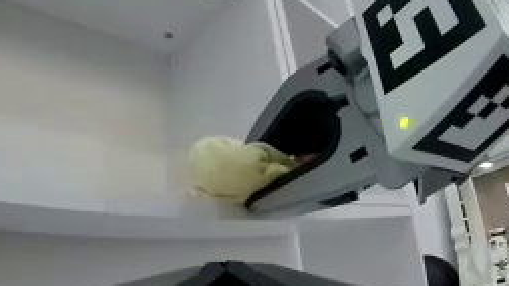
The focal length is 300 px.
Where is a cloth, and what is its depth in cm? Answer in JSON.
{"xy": [226, 170], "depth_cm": 20.3}
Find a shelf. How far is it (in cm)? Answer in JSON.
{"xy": [15, 113], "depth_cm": 35.0}
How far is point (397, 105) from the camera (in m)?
0.115
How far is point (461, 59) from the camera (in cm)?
9.0
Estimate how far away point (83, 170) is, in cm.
38.3
